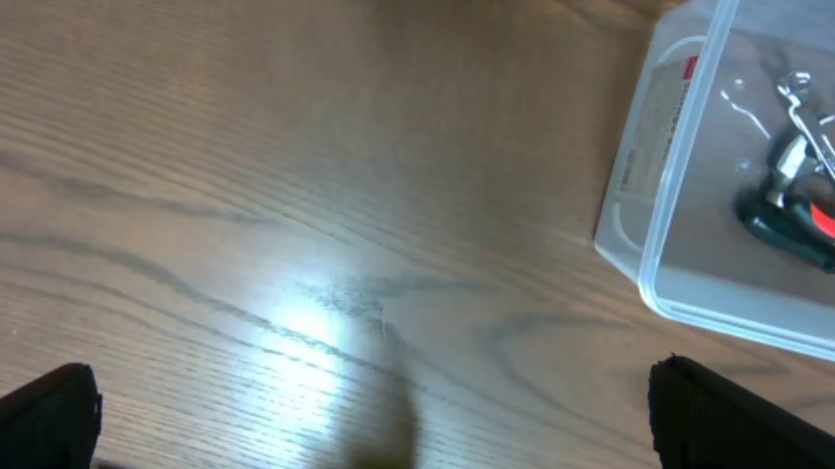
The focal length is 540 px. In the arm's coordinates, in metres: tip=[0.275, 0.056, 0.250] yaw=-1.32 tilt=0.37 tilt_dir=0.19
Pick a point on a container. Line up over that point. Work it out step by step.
Container: at (812, 12)
Spot straight below the gripper: (379, 211)
Offset right in the image ≈ 0.238 m
Offset up in the image ≈ 0.121 m
Image right, in the arm's axes = (cos(yaw), sin(yaw)) = (cos(-1.32), sin(-1.32)) = (0.248, -0.969)
Image up, in the arm's axes = (-sin(yaw), cos(yaw)) = (0.969, 0.248)
Move = offset right × image right + offset up × image up = 0.238 × (0.248, -0.969) + 0.121 × (0.969, 0.248) = (0.176, -0.201) m
New position = tip + move = (0.275, 0.056) + (0.176, -0.201) = (0.451, -0.145) m
Length of the move = √(0.176² + (-0.201)²) = 0.267 m
Lined up before the move (within 0.02 m)? 0.267 ≥ 0.02, so no
